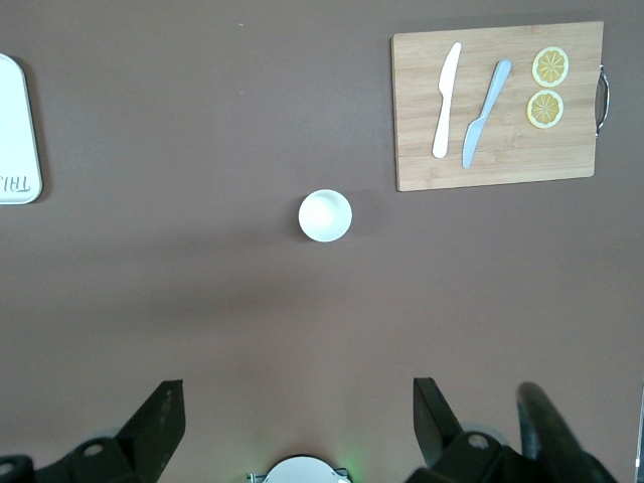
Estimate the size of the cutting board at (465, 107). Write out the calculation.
Actual size ~ 32.7 cm
Endpoints: (395, 112), (595, 100)
Size in the image = sqrt((595 - 395)**2 + (112 - 100)**2) = 200 px
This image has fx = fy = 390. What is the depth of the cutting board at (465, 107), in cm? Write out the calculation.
Distance = focal length * actual size / size in the image = 390 * 32.7 / 200 = 63.8 cm
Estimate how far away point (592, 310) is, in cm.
69.8
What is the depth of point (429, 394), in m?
0.132
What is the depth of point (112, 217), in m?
0.626
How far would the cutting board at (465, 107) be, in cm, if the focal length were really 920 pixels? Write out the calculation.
Distance = focal length * actual size / size in the image = 920 * 32.7 / 200 = 150.4 cm
